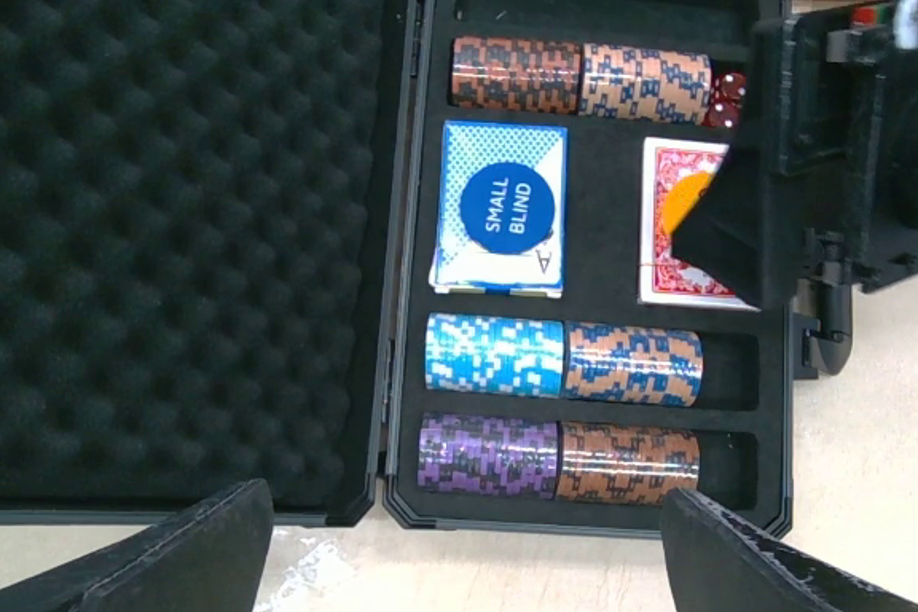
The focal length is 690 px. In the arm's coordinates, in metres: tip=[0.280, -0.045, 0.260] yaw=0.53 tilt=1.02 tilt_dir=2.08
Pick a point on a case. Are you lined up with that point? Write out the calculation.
Case: pixel (126, 201)
Going straight down, the gripper lands at: (464, 503)
Error right in the image ~ -0.140 m
Error up in the image ~ 0.118 m
Image right, in the arm's axes = (cos(yaw), sin(yaw)) = (cos(0.53), sin(0.53)) = (0.863, 0.506)
Image up, in the arm's axes = (-sin(yaw), cos(yaw)) = (-0.506, 0.863)
Move = error right * image right + error up * image up = -0.140 * (0.863, 0.506) + 0.118 * (-0.506, 0.863) = (-0.181, 0.031) m
Goal = tip + move = (0.280, -0.045) + (-0.181, 0.031) = (0.099, -0.014) m
Distance to move = sqrt((-0.181)**2 + 0.031**2) = 0.184 m
Lined up (within 0.02 m)? 0.184 >= 0.02, so no
